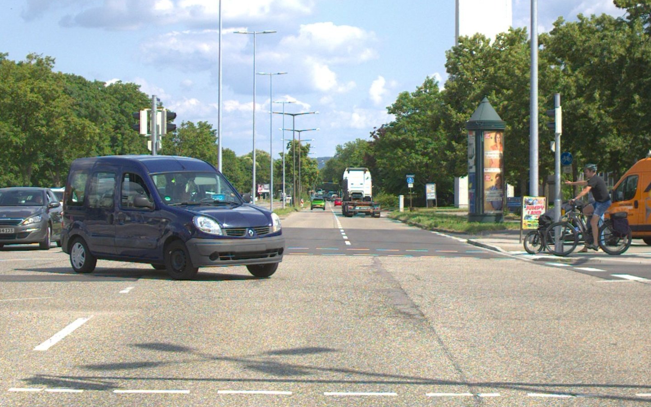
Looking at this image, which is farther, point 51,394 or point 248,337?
point 248,337

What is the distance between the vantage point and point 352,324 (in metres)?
15.1

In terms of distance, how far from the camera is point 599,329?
14.7 m

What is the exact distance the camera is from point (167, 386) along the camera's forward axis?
1074cm

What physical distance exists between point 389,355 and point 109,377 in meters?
2.55

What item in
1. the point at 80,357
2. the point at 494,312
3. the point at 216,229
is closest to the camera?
the point at 80,357

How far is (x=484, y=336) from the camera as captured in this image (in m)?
14.2

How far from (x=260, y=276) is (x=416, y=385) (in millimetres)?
11447

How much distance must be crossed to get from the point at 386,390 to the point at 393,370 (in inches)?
42.1

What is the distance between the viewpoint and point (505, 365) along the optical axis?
12084 millimetres

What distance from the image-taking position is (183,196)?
23.0 m

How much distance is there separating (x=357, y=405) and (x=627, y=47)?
44.9 meters

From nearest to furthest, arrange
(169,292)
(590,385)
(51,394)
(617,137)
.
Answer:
(51,394), (590,385), (169,292), (617,137)

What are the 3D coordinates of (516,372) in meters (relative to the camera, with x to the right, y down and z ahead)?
(1.44, 1.27, 11.68)

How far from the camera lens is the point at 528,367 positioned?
12.0m

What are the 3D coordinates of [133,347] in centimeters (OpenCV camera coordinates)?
(-162, 120, 1300)

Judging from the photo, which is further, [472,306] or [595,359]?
[472,306]

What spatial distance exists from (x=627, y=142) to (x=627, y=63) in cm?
801

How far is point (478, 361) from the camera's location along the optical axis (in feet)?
40.6

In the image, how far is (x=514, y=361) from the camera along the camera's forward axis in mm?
12397

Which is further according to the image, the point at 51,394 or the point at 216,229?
the point at 216,229

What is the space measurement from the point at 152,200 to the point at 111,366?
1036 centimetres

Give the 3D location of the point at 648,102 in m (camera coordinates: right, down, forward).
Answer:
(11.62, -3.61, 55.59)
